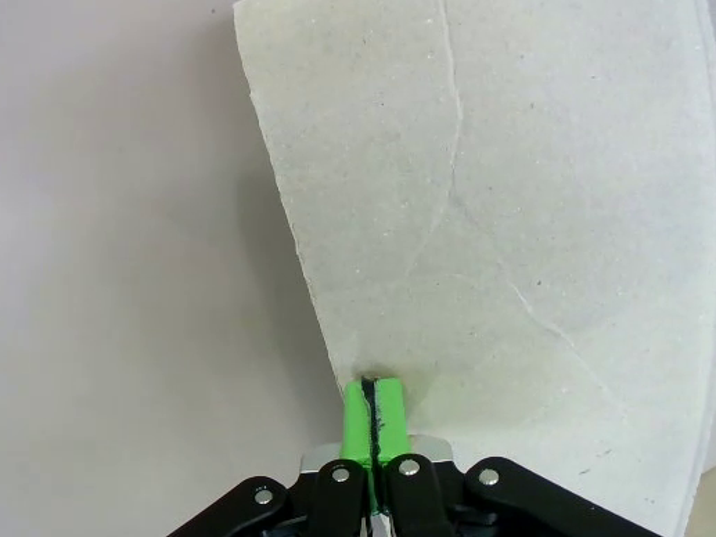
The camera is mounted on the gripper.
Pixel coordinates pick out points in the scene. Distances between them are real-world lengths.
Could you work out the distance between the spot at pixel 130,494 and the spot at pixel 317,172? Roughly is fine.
214mm.
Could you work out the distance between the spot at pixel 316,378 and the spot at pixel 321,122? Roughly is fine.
126mm.
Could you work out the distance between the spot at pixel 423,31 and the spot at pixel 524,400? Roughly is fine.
123mm.
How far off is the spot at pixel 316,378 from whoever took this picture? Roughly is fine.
226mm.
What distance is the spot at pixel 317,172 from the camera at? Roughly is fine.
147mm.
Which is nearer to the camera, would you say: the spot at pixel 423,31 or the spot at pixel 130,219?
The spot at pixel 423,31.
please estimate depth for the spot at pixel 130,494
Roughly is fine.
240mm.
